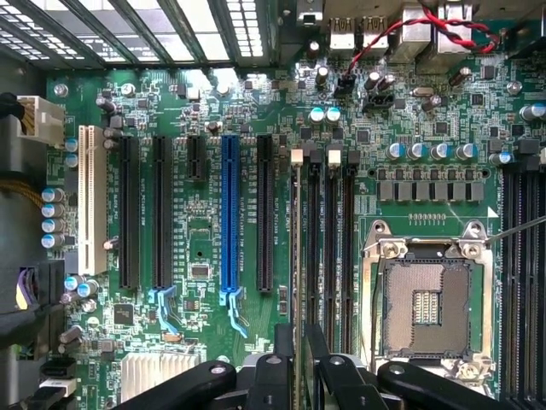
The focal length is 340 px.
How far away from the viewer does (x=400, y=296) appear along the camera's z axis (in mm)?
198

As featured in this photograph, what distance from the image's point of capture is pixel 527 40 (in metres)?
0.18

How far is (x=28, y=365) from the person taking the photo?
0.20m

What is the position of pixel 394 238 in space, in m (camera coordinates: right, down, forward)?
(0.071, 0.017, 0.196)

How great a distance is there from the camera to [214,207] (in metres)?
0.20

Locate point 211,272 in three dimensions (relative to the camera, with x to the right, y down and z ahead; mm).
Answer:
(-37, 38, 204)

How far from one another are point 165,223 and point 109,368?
0.10 m

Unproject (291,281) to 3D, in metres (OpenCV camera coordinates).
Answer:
(0.011, 0.043, 0.201)

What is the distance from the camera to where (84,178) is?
0.624 ft

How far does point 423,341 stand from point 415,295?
2.8cm

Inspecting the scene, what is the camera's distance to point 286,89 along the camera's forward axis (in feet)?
0.66

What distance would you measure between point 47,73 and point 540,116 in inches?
11.58

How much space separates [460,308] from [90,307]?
22.3 centimetres

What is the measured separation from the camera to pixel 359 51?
19.6 centimetres

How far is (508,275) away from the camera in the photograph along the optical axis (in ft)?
0.64

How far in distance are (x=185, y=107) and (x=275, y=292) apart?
0.12 meters

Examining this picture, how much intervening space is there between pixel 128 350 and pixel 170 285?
5.0cm

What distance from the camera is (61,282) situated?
203 millimetres
